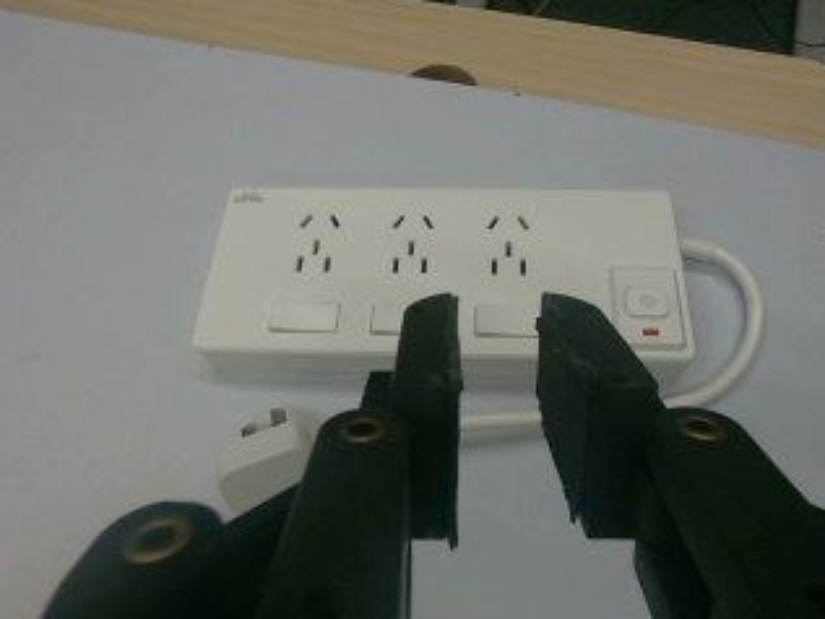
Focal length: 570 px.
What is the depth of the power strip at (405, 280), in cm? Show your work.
Physical size ~ 21.1 cm
Opposite edges: (208, 276), (684, 287)
Size in pixels = sqrt((684 - 208)**2 + (287 - 276)**2) = 476 px
Depth = focal length * physical size / size in pixels = 570 * 21.1 / 476 = 25.3 cm
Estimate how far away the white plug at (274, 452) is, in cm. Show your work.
Physical size ~ 3.6 cm
Opposite edges: (220, 485), (309, 432)
Size in pixels = sqrt((309 - 220)**2 + (485 - 432)**2) = 104 px
Depth = focal length * physical size / size in pixels = 570 * 3.6 / 104 = 19.7 cm
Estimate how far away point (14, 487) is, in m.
0.242
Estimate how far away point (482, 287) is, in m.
0.248
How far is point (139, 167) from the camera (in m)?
0.319
